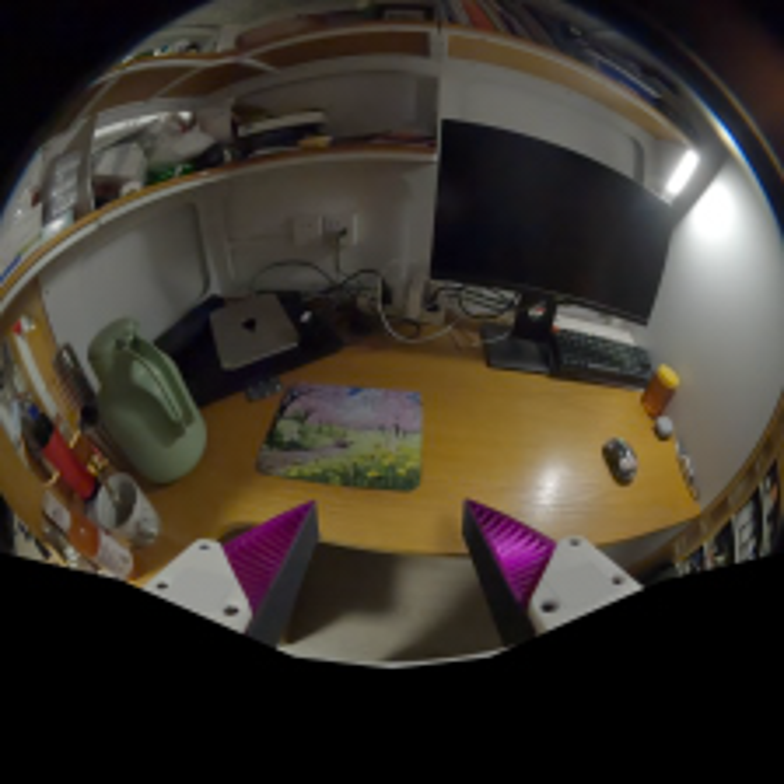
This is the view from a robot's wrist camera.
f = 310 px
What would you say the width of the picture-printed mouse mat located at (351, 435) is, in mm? 275 millimeters.
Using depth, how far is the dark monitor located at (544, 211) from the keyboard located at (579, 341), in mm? 355 millimeters.
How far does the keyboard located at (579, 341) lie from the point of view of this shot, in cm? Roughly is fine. 66 centimeters.
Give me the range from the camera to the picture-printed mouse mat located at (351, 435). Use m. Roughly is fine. 0.51 meters.
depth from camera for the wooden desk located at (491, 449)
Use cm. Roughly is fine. 51 centimeters.
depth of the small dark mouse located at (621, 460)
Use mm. 449 millimeters.
